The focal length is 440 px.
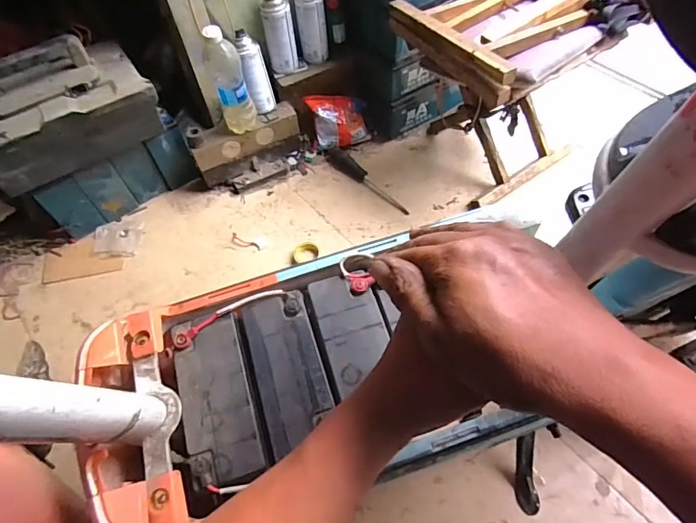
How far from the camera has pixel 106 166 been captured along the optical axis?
2.970 ft

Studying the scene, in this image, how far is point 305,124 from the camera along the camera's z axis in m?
1.109

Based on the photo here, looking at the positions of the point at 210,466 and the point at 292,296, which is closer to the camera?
the point at 210,466

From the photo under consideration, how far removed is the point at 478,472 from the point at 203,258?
647 mm

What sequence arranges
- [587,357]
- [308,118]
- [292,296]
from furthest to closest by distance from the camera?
[308,118]
[292,296]
[587,357]

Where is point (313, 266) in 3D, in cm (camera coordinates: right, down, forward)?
(-4.0, 0.6, 52.1)

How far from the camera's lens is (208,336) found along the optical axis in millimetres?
488

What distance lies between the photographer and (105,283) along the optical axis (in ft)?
2.964

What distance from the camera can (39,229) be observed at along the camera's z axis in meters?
0.975

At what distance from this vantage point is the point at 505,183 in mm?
974

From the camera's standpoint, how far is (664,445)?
181 millimetres

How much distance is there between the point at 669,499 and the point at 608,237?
0.778ft

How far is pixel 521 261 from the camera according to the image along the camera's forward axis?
0.237 meters

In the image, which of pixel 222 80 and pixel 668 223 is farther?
pixel 222 80

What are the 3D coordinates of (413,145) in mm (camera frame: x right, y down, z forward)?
(159, -283, 1088)

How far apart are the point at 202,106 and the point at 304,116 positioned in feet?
0.810

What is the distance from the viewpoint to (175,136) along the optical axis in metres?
0.987

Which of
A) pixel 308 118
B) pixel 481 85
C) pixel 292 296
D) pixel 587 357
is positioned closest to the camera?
pixel 587 357

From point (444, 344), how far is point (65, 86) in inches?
34.91

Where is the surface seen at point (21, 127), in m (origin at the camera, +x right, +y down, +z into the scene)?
(-0.567, -0.232, 0.772)

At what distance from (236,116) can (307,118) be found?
0.221 meters

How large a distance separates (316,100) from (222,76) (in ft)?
0.898

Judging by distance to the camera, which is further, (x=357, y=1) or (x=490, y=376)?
(x=357, y=1)
